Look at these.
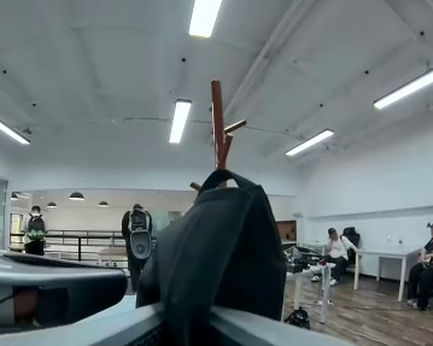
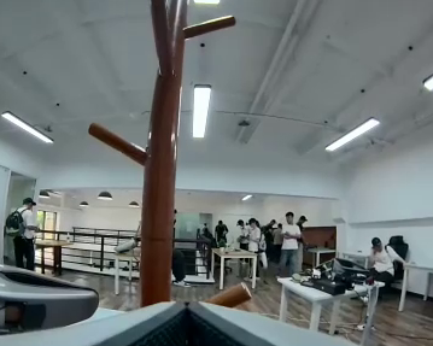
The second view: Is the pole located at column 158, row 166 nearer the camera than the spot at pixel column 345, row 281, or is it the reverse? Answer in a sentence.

The pole located at column 158, row 166 is closer to the camera.

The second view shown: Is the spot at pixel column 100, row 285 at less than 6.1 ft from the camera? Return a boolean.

False

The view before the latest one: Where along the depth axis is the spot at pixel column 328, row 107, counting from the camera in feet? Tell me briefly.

About 11.2 ft from the camera.

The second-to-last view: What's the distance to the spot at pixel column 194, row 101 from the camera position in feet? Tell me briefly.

About 11.5 ft.

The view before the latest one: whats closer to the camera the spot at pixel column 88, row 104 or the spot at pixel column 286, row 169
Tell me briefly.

Going with the spot at pixel column 88, row 104.

